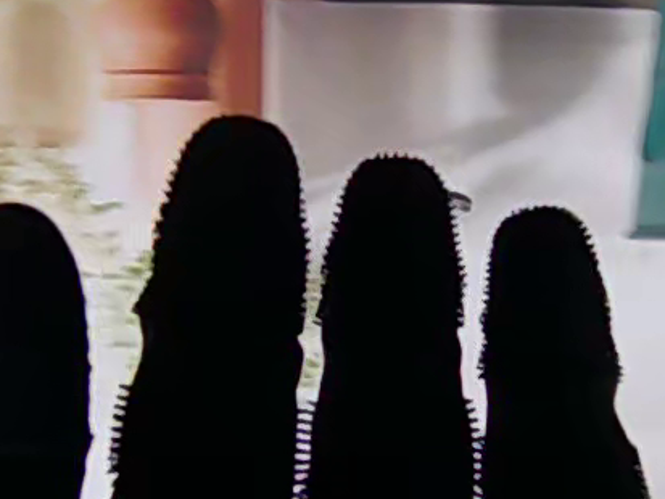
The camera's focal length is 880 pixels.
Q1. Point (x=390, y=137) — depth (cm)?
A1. 57.1

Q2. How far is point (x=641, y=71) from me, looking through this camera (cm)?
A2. 57.3

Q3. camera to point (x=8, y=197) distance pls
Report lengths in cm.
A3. 58.6

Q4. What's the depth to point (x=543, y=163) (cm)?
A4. 57.3

